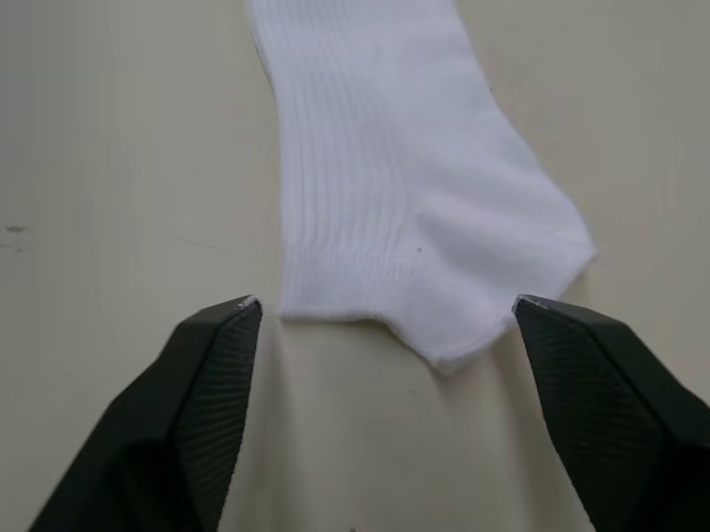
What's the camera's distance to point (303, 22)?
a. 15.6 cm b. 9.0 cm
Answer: a
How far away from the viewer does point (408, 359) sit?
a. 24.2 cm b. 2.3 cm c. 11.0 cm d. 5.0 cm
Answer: c
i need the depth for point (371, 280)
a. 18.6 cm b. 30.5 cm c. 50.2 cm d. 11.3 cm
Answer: d
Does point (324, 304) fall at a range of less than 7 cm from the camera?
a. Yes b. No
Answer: b
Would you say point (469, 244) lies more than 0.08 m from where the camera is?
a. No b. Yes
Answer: b
